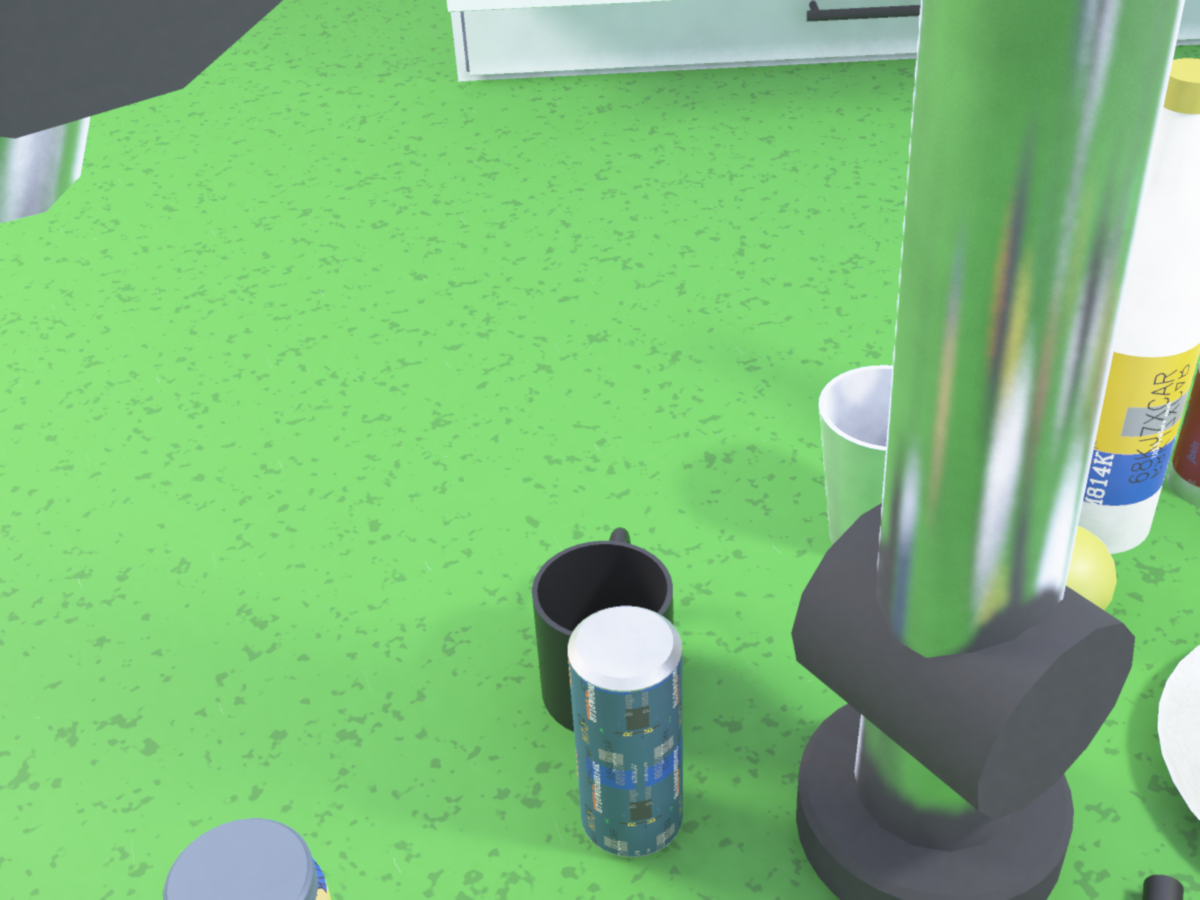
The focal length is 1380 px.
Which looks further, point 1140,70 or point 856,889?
point 856,889

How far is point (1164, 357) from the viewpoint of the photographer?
771 millimetres

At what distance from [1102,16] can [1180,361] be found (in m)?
0.427

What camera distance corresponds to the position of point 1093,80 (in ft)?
1.347

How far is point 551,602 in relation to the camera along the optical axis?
78.0 cm

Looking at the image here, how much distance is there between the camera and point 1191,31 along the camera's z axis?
143.6 cm

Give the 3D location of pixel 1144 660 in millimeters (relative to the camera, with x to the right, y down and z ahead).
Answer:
(312, 121, 795)

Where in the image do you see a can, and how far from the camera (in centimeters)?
(628, 729), 63.9 centimeters

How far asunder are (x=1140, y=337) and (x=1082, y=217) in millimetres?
354

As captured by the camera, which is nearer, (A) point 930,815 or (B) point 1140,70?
(B) point 1140,70

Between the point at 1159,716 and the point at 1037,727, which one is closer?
the point at 1037,727

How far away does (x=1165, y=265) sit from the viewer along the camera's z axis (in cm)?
74.3

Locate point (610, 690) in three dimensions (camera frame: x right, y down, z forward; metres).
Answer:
(0.005, 0.108, 0.623)

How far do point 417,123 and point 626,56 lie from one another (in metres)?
0.231

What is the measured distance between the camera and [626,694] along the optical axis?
0.624 metres

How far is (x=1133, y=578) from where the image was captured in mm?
846

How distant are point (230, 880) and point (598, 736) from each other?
18.5cm

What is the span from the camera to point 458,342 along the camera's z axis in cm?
107.7
